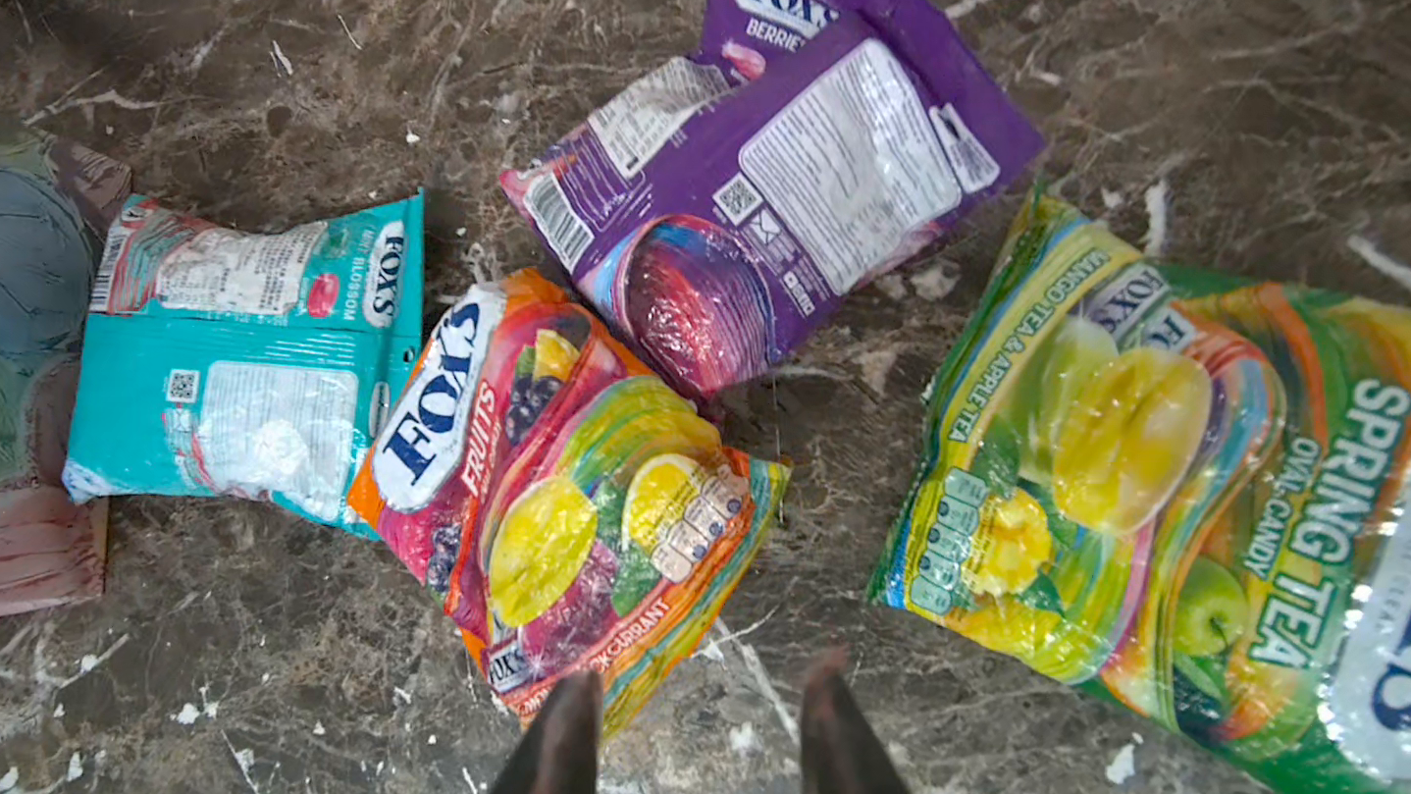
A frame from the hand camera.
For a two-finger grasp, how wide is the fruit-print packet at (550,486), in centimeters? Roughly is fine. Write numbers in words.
fourteen centimetres
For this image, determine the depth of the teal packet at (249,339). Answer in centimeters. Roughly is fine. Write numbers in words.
twenty-seven centimetres
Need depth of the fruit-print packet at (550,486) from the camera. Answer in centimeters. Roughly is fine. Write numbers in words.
twenty centimetres
